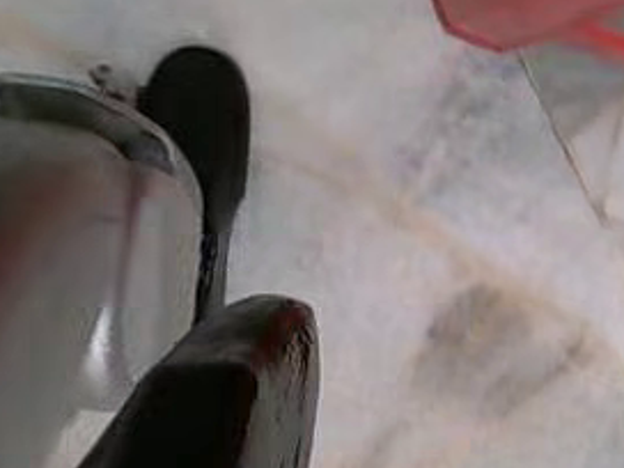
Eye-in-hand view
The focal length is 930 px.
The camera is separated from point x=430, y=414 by 26 in.
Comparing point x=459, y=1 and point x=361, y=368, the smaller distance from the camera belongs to point x=459, y=1.
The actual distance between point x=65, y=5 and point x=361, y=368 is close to 12 in.
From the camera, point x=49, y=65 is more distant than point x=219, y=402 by 22 in.
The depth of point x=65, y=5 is 24 in.
